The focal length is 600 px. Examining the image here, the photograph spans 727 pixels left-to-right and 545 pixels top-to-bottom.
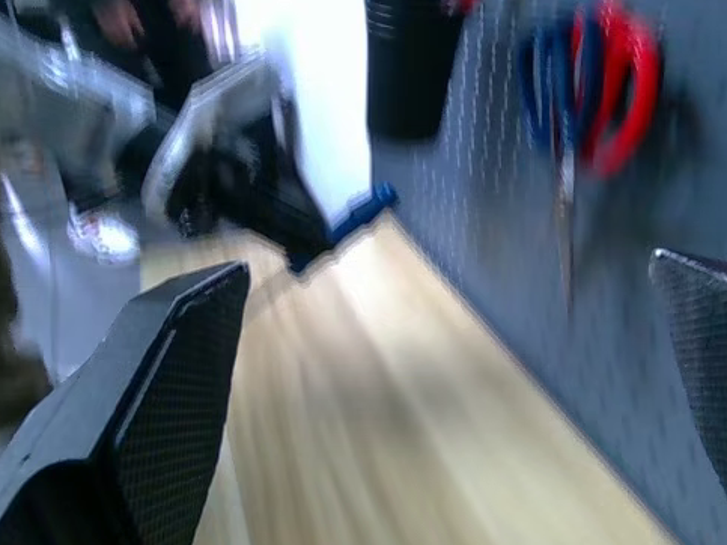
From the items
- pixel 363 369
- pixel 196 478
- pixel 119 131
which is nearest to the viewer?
pixel 196 478

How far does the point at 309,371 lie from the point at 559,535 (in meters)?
0.220

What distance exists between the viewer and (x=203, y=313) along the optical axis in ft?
0.269

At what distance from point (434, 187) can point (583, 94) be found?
322 mm

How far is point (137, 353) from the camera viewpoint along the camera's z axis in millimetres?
70

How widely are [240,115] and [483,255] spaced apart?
0.278 meters

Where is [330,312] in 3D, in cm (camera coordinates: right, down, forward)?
(-2.9, 3.6, 54.8)

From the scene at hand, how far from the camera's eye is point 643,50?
0.891 ft

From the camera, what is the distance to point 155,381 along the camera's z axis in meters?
0.068

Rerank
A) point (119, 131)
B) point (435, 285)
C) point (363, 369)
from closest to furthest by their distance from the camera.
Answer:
point (119, 131), point (363, 369), point (435, 285)

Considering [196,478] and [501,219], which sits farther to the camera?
[501,219]

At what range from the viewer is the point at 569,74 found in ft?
1.003

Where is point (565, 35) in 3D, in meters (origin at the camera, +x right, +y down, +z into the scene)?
(0.107, -0.126, 0.303)

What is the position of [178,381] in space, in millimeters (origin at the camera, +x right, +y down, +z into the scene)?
(-22, 13, 74)

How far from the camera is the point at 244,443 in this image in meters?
0.419

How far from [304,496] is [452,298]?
23.9 centimetres

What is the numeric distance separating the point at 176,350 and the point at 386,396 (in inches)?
15.34

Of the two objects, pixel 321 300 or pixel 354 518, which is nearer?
pixel 354 518

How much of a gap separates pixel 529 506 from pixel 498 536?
0.029 meters

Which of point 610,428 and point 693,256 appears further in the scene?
point 610,428

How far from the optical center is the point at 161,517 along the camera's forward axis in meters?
0.070

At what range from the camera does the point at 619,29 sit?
27.9cm

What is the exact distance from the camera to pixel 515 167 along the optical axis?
45.6 centimetres
